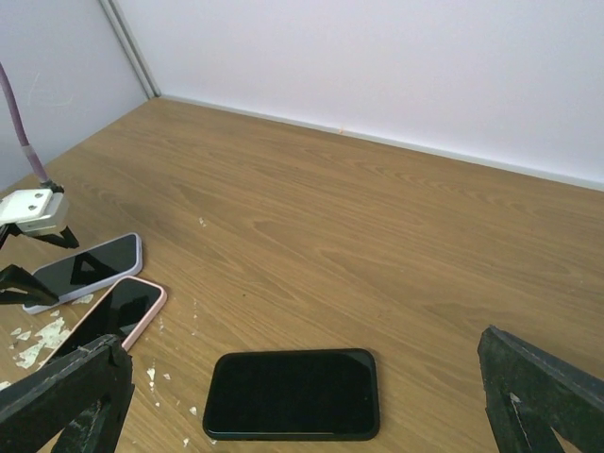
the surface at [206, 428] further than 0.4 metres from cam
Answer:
No.
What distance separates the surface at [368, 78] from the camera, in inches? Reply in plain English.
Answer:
The surface at [368, 78] has a depth from the camera of 21.7 inches.
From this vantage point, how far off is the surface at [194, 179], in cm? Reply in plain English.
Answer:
The depth of the surface at [194, 179] is 60.2 centimetres.
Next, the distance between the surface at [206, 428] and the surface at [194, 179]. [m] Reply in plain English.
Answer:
The actual distance between the surface at [206, 428] and the surface at [194, 179] is close to 0.393 metres.
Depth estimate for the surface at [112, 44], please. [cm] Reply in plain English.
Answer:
The estimated depth of the surface at [112, 44] from the camera is 82.7 centimetres.
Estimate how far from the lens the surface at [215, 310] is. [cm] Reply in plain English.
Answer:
The surface at [215, 310] is at a depth of 41.0 centimetres.
